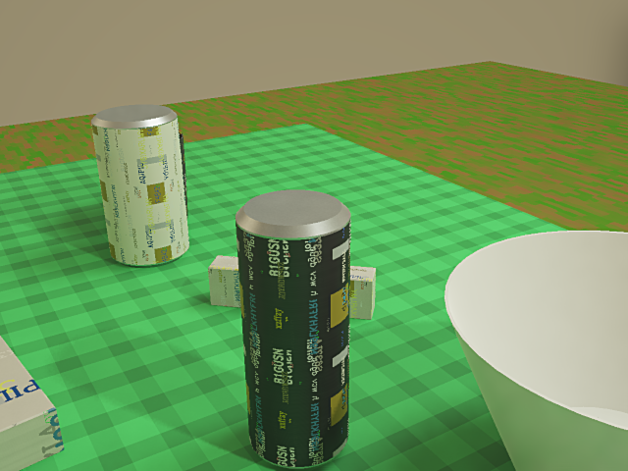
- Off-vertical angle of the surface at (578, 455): 24°
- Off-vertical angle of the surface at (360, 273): 90°
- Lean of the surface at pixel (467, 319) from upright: 23°
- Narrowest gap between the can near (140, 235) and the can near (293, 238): 0.212 metres
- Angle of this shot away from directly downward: 66°
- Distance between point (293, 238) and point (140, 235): 0.284 metres
